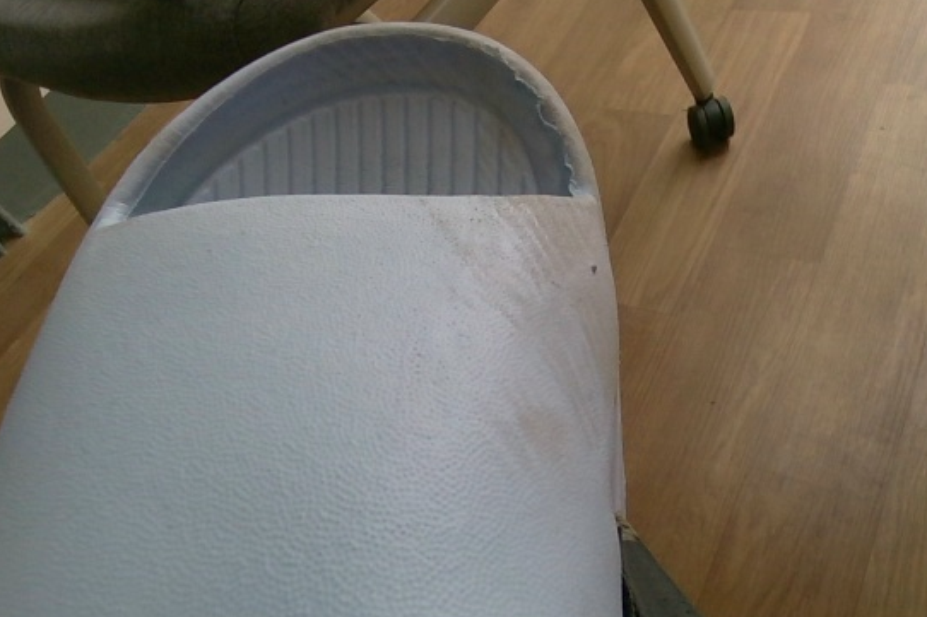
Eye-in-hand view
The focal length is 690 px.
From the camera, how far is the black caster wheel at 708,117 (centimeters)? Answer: 73.7 centimeters
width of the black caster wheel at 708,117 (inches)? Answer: 1.8 inches
